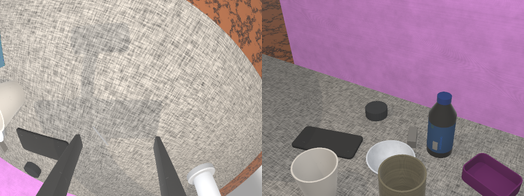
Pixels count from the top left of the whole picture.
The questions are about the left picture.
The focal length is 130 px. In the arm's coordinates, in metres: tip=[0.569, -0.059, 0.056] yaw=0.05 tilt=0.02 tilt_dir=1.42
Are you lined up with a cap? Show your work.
Cap: pixel (32, 169)
Going straight down, the gripper lands at: (121, 98)
Gap right in the picture: about -0.281 m
Gap up in the picture: about -0.223 m
Picture right, in the arm's axes = (cos(yaw), sin(yaw)) = (cos(0.05), sin(0.05)) = (0.999, 0.050)
Picture up, in the arm's axes = (-sin(yaw), cos(yaw)) = (-0.050, 0.999)
Move = gap right * picture right + gap up * picture up = -0.281 * (0.999, 0.050) + (-0.223) * (-0.050, 0.999) = (-0.270, -0.237) m
Goal = tip + move = (0.569, -0.059) + (-0.270, -0.237) = (0.299, -0.296) m
Distance to move = sqrt((-0.270)^2 + (-0.237)^2) = 0.359 m
Lined up (within 0.02 m)? 0.359 >= 0.02, so no
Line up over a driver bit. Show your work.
Driver bit: pixel (100, 136)
Going straight down, the gripper lands at: (121, 98)
Gap right in the picture: about -0.043 m
Gap up in the picture: about -0.080 m
Picture right, in the arm's axes = (cos(yaw), sin(yaw)) = (cos(0.05), sin(0.05)) = (0.999, 0.050)
Picture up, in the arm's axes = (-sin(yaw), cos(yaw)) = (-0.050, 0.999)
Move = gap right * picture right + gap up * picture up = -0.043 * (0.999, 0.050) + (-0.080) * (-0.050, 0.999) = (-0.039, -0.082) m
Goal = tip + move = (0.569, -0.059) + (-0.039, -0.082) = (0.530, -0.141) m
Distance to move = sqrt((-0.039)^2 + (-0.082)^2) = 0.091 m
Lined up to begin with (within 0.02 m)? 0.091 >= 0.02, so no
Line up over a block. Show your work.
Block: pixel (1, 146)
Going straight down, the gripper lands at: (121, 98)
Gap right in the picture: about -0.392 m
Gap up in the picture: about -0.150 m
Picture right, in the arm's axes = (cos(yaw), sin(yaw)) = (cos(0.05), sin(0.05)) = (0.999, 0.050)
Picture up, in the arm's axes = (-sin(yaw), cos(yaw)) = (-0.050, 0.999)
Move = gap right * picture right + gap up * picture up = -0.392 * (0.999, 0.050) + (-0.150) * (-0.050, 0.999) = (-0.384, -0.169) m
Goal = tip + move = (0.569, -0.059) + (-0.384, -0.169) = (0.185, -0.228) m
Distance to move = sqrt((-0.384)^2 + (-0.169)^2) = 0.420 m
Lined up to begin with (within 0.02 m)? 0.420 >= 0.02, so no
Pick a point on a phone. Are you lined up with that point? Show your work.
Phone: pixel (42, 144)
Going straight down, the gripper lands at: (121, 98)
Gap right in the picture: about -0.195 m
Gap up in the picture: about -0.114 m
Picture right, in the arm's axes = (cos(yaw), sin(yaw)) = (cos(0.05), sin(0.05)) = (0.999, 0.050)
Picture up, in the arm's axes = (-sin(yaw), cos(yaw)) = (-0.050, 0.999)
Move = gap right * picture right + gap up * picture up = -0.195 * (0.999, 0.050) + (-0.114) * (-0.050, 0.999) = (-0.189, -0.124) m
Goal = tip + move = (0.569, -0.059) + (-0.189, -0.124) = (0.380, -0.183) m
Distance to move = sqrt((-0.189)^2 + (-0.124)^2) = 0.226 m
Lined up (within 0.02 m)? 0.226 >= 0.02, so no
